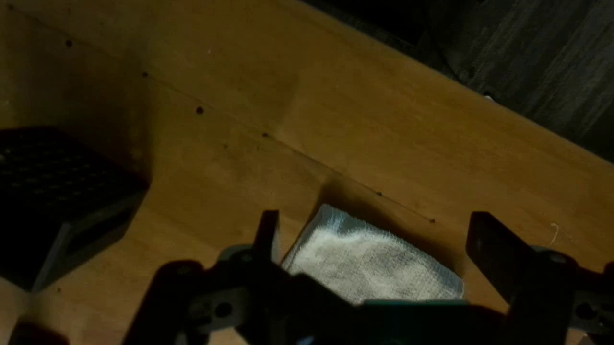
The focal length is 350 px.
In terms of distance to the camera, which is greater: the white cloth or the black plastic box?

the white cloth

